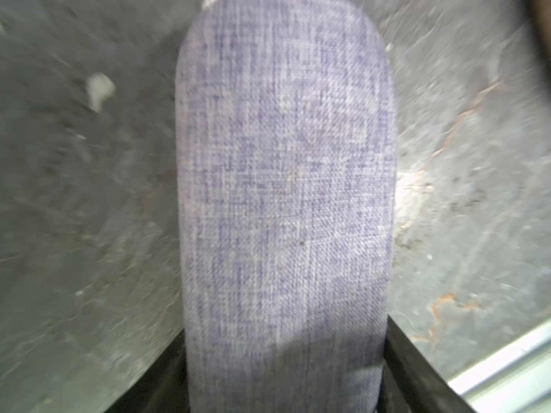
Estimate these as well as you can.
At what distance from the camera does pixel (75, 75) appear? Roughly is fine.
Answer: Maybe 89 millimetres.
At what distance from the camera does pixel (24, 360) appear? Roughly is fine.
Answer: Maybe 110 millimetres.
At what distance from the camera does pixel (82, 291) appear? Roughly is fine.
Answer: Maybe 105 millimetres.
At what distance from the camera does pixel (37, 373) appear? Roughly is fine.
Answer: Maybe 111 millimetres.
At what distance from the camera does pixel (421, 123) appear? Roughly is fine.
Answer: Maybe 96 millimetres.
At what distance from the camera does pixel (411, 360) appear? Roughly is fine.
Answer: Maybe 71 millimetres.
